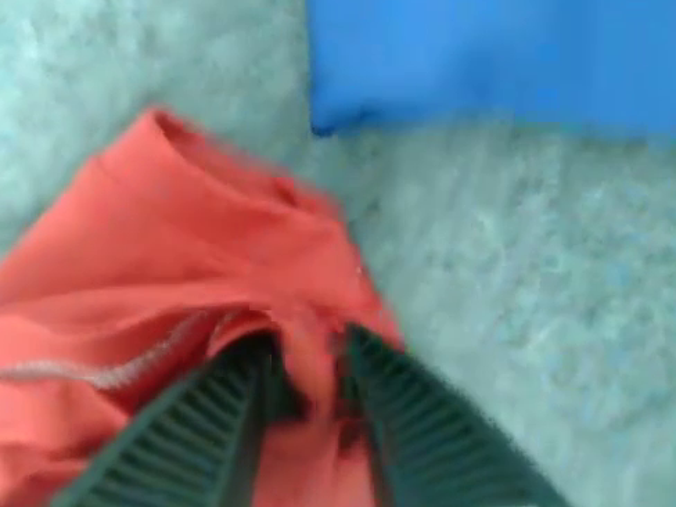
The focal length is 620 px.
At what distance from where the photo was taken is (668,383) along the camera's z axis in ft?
0.54

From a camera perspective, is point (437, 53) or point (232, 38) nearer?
point (437, 53)

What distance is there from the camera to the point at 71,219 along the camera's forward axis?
0.15m

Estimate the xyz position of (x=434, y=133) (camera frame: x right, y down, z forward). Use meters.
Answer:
(0.026, -0.033, 0.171)

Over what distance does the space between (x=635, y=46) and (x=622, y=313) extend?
0.07 meters

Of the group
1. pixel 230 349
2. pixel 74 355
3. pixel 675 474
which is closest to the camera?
pixel 230 349

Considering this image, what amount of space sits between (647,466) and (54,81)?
0.638 ft

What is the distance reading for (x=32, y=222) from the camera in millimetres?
181

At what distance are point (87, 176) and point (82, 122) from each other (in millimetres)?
38

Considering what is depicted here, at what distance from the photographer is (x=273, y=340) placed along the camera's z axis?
0.13 m

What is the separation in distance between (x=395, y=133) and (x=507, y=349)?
0.07m

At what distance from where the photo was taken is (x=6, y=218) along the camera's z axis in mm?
182

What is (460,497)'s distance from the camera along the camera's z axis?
8.3 cm

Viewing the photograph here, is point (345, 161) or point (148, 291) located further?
point (345, 161)

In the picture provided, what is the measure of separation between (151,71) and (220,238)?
60 millimetres

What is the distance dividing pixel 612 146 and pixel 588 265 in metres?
0.03

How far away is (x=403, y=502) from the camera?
0.274 feet

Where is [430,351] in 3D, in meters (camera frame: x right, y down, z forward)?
(0.025, 0.027, 0.171)

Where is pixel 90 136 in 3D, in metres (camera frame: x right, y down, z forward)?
(-0.071, -0.034, 0.179)

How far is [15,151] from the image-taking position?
181 mm

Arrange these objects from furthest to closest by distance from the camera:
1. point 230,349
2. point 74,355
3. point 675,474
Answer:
point 675,474, point 74,355, point 230,349

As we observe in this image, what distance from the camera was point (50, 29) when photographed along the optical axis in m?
0.18
